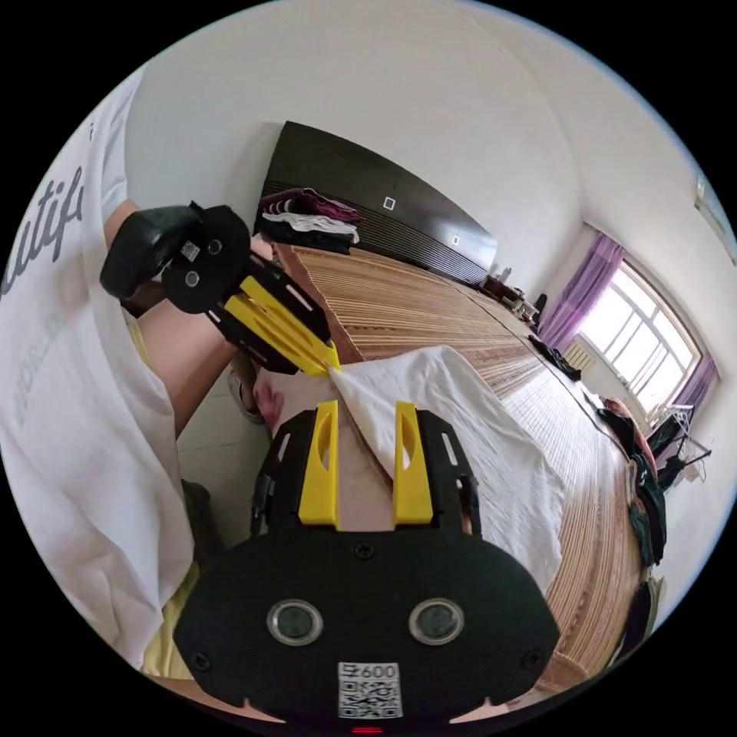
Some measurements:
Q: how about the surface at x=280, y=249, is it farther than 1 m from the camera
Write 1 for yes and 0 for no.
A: 0
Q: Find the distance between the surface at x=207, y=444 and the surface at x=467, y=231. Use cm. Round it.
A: roughly 275 cm
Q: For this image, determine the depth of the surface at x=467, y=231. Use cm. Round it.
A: 181 cm, roughly.
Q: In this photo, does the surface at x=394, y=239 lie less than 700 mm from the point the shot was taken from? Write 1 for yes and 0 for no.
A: 0
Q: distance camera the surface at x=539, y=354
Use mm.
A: The camera is 1131 mm from the surface at x=539, y=354.
